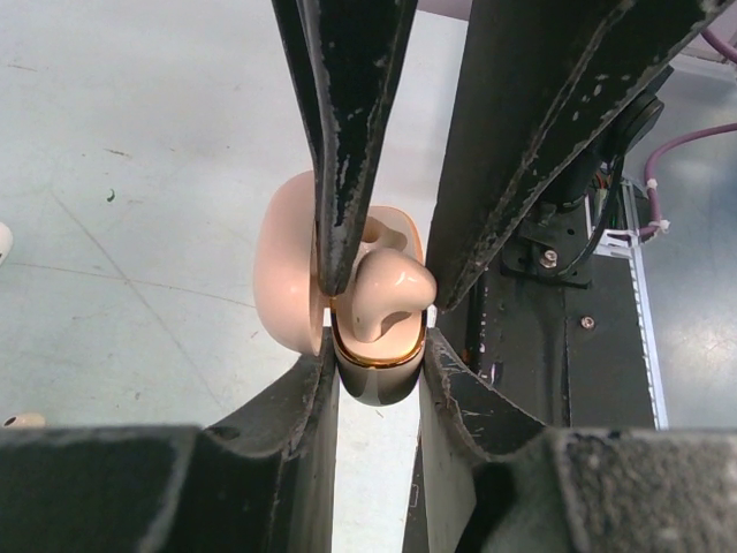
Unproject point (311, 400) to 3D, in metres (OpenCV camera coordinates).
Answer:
(-0.010, 0.023, 0.091)

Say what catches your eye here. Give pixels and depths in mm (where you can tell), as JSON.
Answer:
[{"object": "beige charging case", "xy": [380, 380], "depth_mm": 114}, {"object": "loose beige earbud", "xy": [22, 422]}]

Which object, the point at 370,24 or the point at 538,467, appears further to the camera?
the point at 370,24

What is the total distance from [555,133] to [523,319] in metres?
0.287

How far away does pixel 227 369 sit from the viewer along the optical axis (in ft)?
1.018

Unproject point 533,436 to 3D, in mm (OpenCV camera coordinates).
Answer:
(24, 23, 71)

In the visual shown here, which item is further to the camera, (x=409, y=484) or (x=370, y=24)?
(x=409, y=484)

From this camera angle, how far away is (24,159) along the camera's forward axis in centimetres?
38.8

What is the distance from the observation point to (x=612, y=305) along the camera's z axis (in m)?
0.361

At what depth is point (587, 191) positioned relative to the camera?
411mm

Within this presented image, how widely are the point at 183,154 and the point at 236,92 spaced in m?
0.090

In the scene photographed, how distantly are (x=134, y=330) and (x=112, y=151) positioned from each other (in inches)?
6.54

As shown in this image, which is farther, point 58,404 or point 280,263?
point 58,404

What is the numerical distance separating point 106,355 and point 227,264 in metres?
0.094

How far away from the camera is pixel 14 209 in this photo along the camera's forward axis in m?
0.361

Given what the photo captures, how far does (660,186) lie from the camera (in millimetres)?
446

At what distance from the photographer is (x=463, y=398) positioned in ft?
0.300

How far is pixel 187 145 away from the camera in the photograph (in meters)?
0.413
